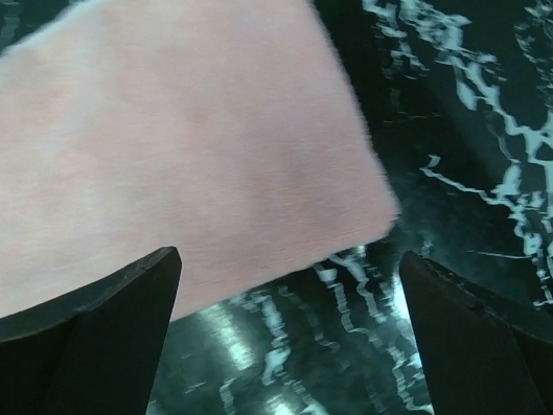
Find the distance between the spot at pixel (550,250) and the camera. Answer in inches.
Depth: 8.4 inches.
What distance separates the spot at pixel (307,93) from the camera? Answer in inches.
The depth is 8.2 inches.
Report the depth value at the spot at pixel (13,337). Answer in inches.
Maybe 2.8 inches.
What's the camera's distance to the spot at pixel (306,122)? Answer in inches.
8.2 inches from the camera.
